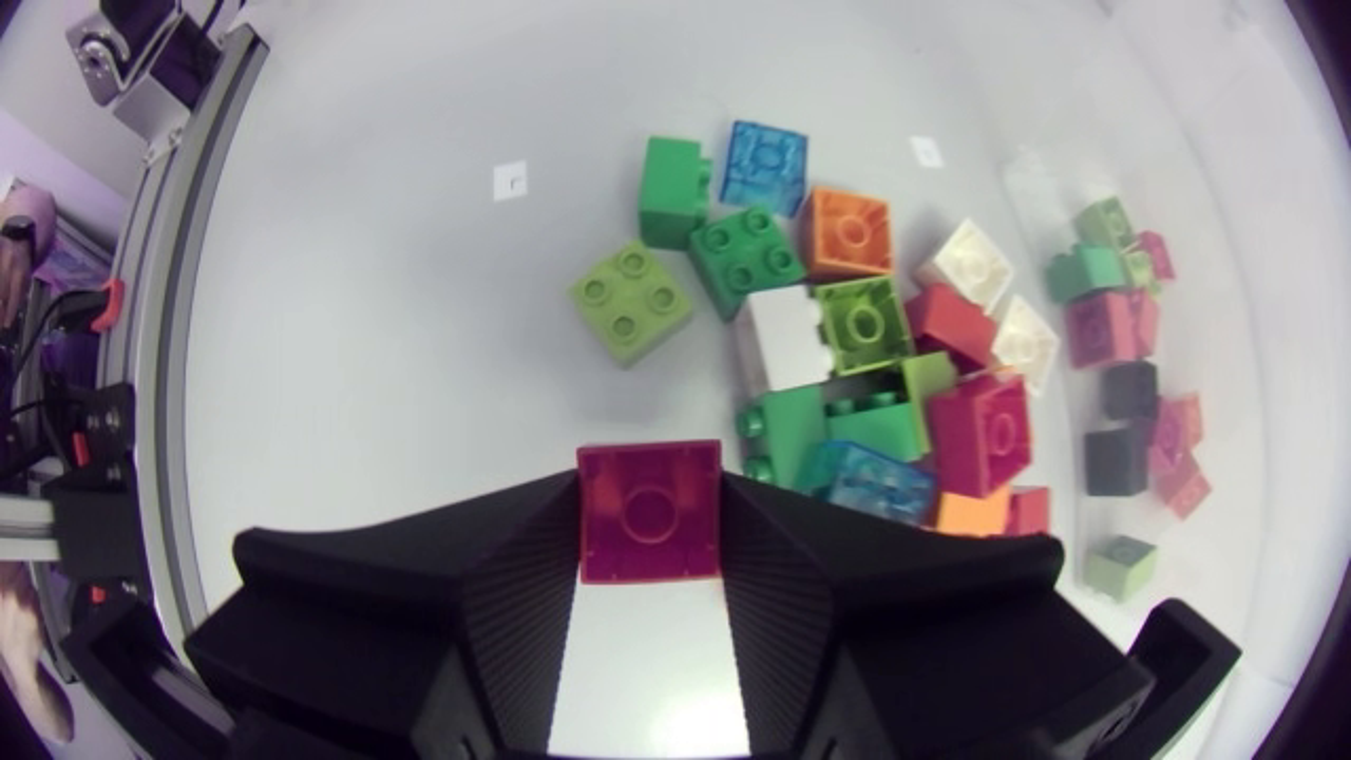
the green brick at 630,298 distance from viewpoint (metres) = 0.161
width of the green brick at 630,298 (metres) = 0.032
